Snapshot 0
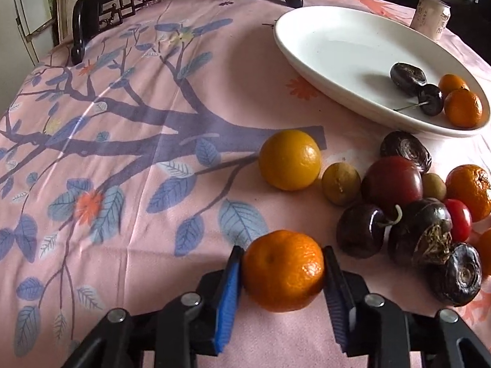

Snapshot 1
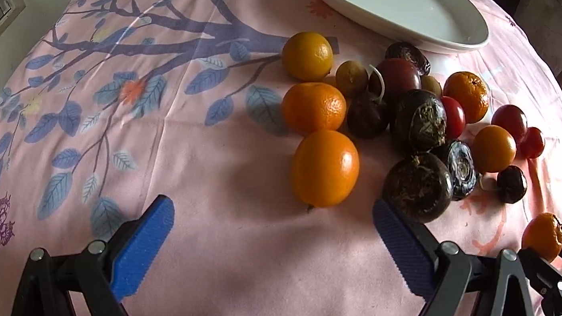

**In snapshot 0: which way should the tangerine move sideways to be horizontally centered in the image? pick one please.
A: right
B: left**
B: left

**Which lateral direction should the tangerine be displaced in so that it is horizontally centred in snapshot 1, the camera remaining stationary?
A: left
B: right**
A: left

